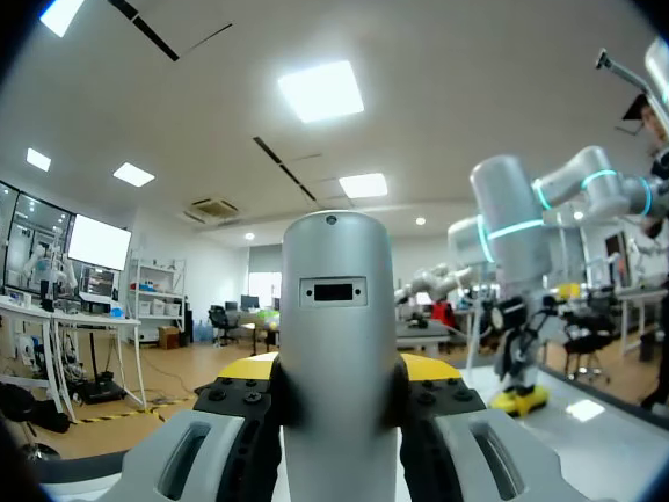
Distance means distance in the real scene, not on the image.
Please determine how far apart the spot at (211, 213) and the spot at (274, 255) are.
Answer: 6.6 ft
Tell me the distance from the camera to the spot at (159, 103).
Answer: 5.2 ft
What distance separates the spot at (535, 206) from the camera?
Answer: 0.9 ft
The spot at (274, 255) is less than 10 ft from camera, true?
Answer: no
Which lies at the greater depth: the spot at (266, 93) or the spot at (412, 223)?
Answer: the spot at (412, 223)
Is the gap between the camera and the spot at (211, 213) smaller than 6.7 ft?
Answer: no
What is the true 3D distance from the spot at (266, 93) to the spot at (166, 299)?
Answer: 13.9 ft
